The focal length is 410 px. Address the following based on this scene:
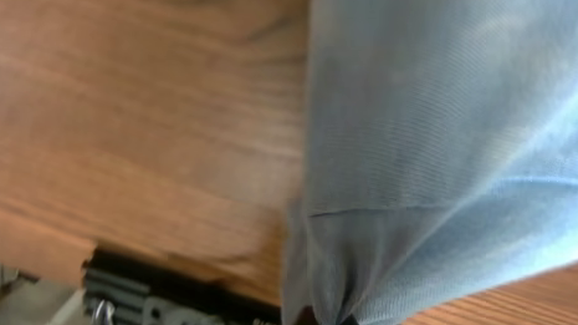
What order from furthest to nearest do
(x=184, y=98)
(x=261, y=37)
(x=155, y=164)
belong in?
(x=155, y=164)
(x=184, y=98)
(x=261, y=37)

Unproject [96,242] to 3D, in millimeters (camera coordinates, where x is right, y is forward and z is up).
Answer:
(-140, 307, -59)

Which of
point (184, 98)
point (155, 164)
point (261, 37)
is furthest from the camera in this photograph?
point (155, 164)

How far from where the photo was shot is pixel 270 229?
0.866 feet

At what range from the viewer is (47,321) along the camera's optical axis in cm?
155.1

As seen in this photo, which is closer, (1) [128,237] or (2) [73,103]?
(2) [73,103]

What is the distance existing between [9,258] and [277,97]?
0.272m

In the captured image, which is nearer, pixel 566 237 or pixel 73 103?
pixel 566 237

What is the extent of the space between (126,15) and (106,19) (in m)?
0.012

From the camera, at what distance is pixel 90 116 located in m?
0.252

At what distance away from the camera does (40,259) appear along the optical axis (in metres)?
0.331

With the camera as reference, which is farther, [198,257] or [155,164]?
[198,257]

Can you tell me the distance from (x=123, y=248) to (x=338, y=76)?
0.672ft

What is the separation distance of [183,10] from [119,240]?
0.175 metres

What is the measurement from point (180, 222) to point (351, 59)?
158 millimetres

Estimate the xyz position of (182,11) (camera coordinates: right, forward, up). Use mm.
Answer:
(-52, 208, 74)

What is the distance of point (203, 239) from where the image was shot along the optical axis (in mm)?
282

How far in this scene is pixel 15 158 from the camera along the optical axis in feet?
0.925

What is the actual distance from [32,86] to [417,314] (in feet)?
0.925

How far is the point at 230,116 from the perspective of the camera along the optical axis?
23.0 cm

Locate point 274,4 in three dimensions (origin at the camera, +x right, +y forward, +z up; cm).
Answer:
(-0.6, 19.6, 7.4)

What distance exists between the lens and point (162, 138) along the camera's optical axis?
0.814 feet

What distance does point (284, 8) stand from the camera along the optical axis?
0.641ft
